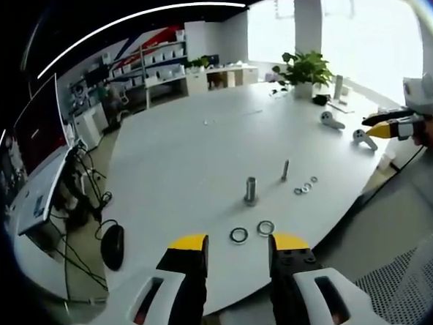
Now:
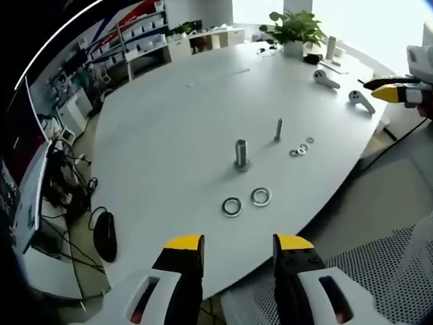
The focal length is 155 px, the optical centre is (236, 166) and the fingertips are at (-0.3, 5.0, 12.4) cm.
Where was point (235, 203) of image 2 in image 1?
[242, 232]
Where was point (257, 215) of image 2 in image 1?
[261, 244]
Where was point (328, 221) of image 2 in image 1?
[326, 256]
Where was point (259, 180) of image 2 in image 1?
[265, 214]
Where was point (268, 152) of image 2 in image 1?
[274, 190]
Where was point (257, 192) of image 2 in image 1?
[262, 224]
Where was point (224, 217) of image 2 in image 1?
[231, 243]
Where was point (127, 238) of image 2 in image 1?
[134, 252]
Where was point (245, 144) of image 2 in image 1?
[255, 181]
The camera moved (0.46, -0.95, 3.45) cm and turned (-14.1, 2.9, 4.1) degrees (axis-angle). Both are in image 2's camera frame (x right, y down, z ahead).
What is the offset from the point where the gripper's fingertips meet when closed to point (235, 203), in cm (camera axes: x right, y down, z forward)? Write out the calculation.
In image 1: (242, 232)
Lens distortion: too large to triangulate
Estimated depth ≈ 26.6 cm
Right of the camera = (x − centre x) × depth / focal length = (235 − 236) × 26.6 / 155 = -0.2 cm
Down from the camera = (y − centre y) × depth / focal length = (203 − 166) × 26.6 / 155 = 6.3 cm
From the fingertips = (right, down, depth) − fingertips = (-0.2, 6.3, 26.6) − (-0.3, 5.0, 12.4) = (0.1, 1.3, 14.2) cm
Between the fingers? no
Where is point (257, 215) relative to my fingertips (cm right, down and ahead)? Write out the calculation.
In image 1: (261, 244)
Lens distortion: too large to triangulate
Estimated depth ≈ 25.0 cm
Right of the camera ≈ 3.4 cm
Down from the camera ≈ 8.2 cm
From the fingertips = (right, down, depth) − fingertips = (3.4, 8.2, 25.0) − (-0.3, 5.0, 12.4) = (3.7, 3.2, 12.6) cm
Between the fingers? no
